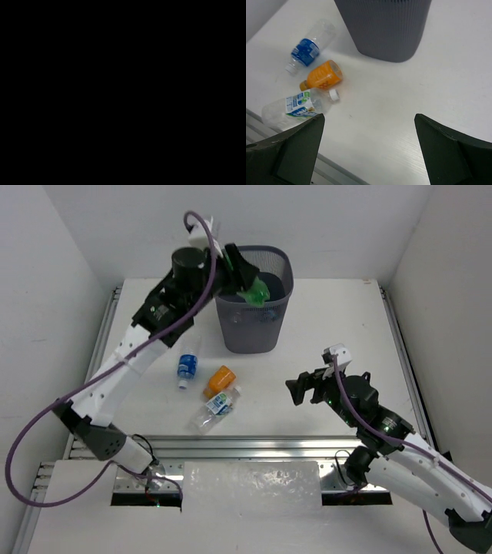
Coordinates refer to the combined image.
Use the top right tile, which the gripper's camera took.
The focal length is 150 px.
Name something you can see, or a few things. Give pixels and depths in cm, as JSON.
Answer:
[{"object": "loose white cap", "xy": [335, 94], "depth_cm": 38.3}, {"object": "crushed bottle", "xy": [296, 108], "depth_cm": 36.2}, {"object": "bin wall", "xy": [388, 27], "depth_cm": 32.9}, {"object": "blue-label bottle", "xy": [308, 50], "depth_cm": 46.2}, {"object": "orange bottle", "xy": [323, 75], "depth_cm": 38.9}]

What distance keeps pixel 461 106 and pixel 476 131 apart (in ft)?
0.211

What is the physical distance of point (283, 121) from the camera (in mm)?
380

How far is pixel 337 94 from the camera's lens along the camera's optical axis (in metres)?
0.396

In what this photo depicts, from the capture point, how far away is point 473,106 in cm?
35.4

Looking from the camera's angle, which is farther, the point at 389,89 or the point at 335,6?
the point at 335,6

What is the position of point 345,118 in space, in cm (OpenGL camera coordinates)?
(-6.6, -6.4, -39.6)

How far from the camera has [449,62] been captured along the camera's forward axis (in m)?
0.414

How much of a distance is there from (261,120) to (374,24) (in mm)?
419

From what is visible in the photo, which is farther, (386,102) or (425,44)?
(425,44)

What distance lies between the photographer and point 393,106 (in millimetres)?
388

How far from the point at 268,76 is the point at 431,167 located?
56.9cm

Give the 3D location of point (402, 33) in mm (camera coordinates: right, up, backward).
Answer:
(71, 136, -340)

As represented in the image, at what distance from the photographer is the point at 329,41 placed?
1.740 ft

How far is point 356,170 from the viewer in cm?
33.9

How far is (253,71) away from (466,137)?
659 mm

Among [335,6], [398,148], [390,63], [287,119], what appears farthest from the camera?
[335,6]

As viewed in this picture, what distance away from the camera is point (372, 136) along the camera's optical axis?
0.364 meters
